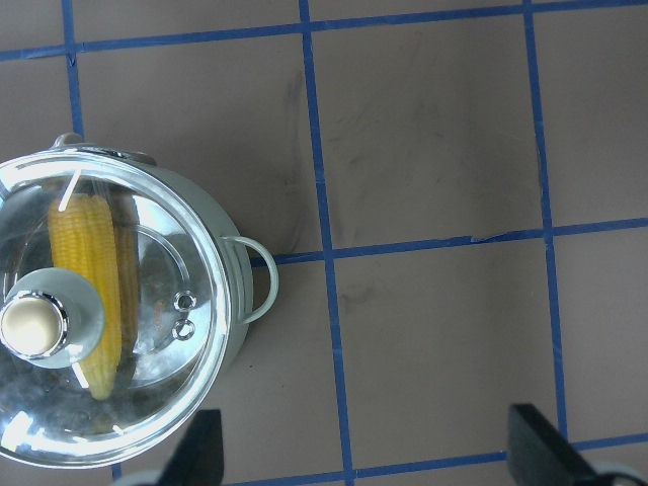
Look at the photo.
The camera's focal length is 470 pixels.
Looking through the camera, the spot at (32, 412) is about 38.7 cm away.
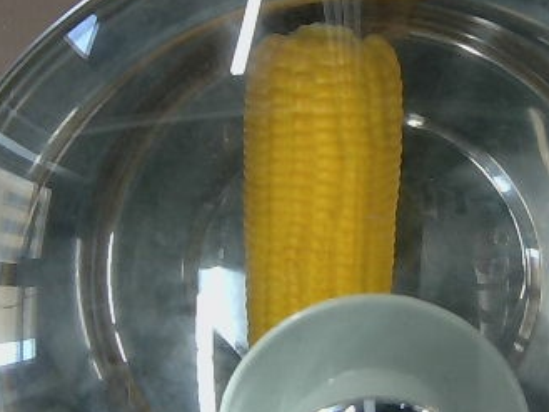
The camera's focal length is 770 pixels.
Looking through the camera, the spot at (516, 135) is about 27.6 cm away.
